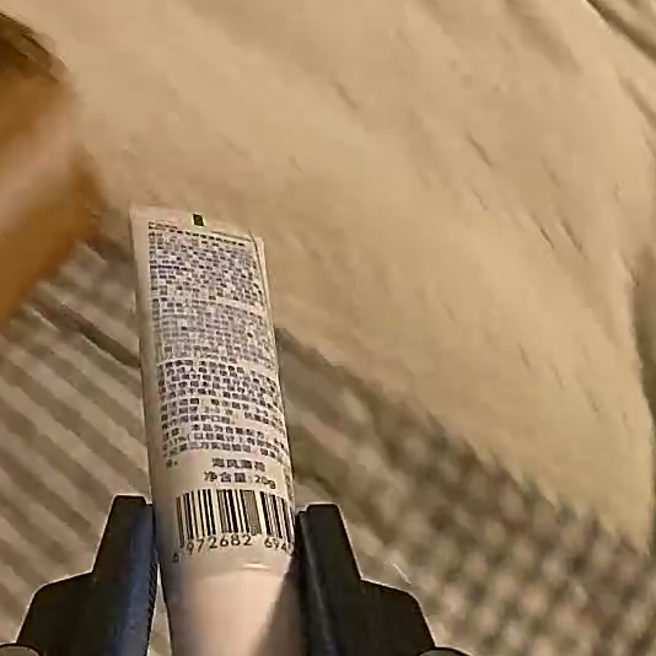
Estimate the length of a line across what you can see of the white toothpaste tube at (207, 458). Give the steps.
Real span ≈ 2.4 cm
Edges: (150, 463), (288, 452)
Span in the image = √((288 − 150)² + (463 − 452)²) = 138 px
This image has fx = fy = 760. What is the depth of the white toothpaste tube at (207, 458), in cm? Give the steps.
Distance = focal length × real span / span in the image = 760 × 2.4 / 138 = 13.2 cm
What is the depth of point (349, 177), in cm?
46.3
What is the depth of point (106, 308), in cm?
43.9
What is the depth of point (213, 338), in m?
0.144
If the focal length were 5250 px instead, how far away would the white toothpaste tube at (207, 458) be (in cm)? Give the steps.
Distance = focal length × real span / span in the image = 5250 × 2.4 / 138 = 91.3 cm
